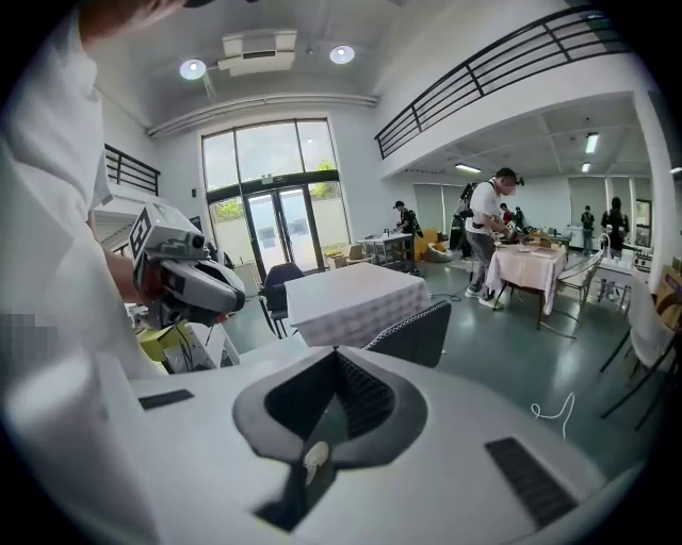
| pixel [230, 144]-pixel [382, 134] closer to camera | Pixel [230, 144] |
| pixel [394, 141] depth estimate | 3.61 metres |
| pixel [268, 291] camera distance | 1.51 metres |
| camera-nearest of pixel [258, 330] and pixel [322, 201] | Pixel [258, 330] |
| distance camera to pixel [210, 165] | 3.08 metres |
